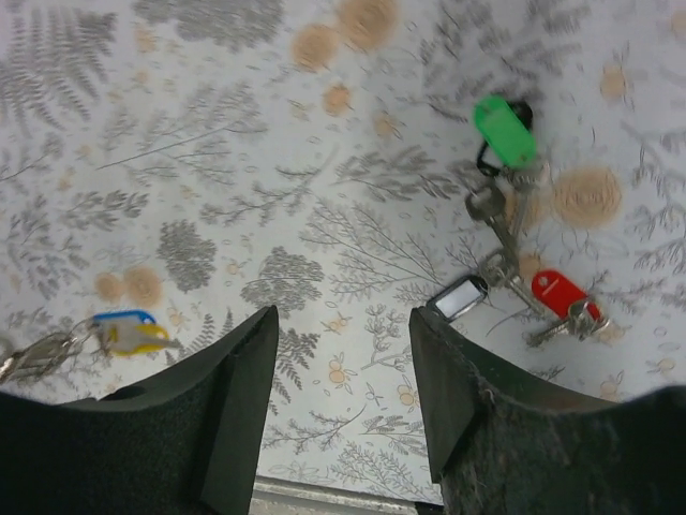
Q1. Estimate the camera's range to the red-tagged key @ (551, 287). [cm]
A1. 27.6 cm

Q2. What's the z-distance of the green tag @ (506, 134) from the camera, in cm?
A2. 25.9 cm

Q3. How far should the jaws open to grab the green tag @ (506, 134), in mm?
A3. 22 mm

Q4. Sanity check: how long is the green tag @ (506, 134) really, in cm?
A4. 5.0 cm

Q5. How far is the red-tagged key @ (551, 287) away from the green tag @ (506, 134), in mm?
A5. 103 mm

